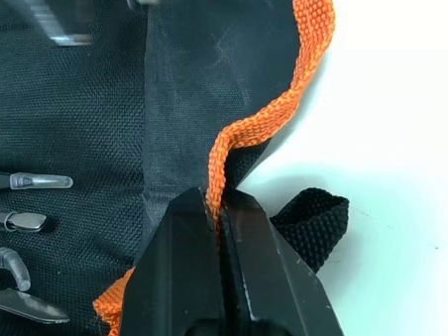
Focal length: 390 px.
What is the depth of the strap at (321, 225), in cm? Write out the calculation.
Physical size ≈ 1.4 cm
Edge pixels: (295, 196), (337, 243)
Size in the image = √((337 - 295)² + (243 - 196)²) = 63 px
Depth = focal length × physical size / size in the image = 390 × 1.4 / 63 = 8.7 cm
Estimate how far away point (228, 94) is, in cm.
10.6
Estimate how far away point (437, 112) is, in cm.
8.8
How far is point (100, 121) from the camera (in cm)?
12.2
